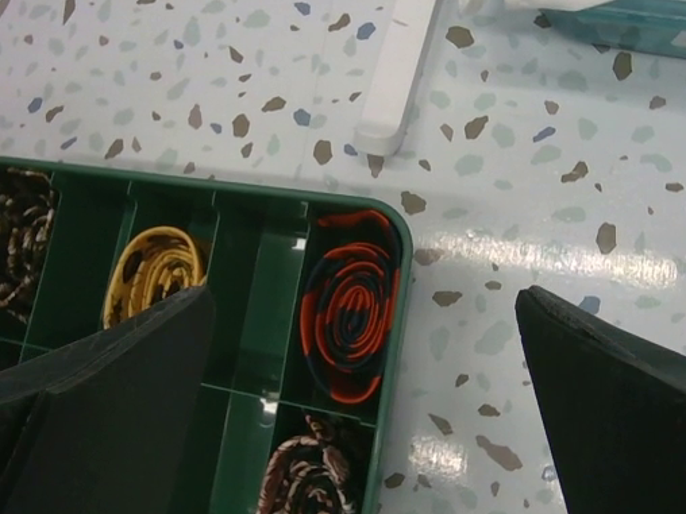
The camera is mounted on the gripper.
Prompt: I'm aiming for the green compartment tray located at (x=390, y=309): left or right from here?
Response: Right.

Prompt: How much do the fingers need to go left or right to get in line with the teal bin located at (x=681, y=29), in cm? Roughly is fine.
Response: 17 centimeters to the right.

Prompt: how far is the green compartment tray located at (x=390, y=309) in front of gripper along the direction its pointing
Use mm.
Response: 78 millimeters.

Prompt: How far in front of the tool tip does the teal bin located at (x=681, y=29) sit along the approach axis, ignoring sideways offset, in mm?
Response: 182 millimeters.

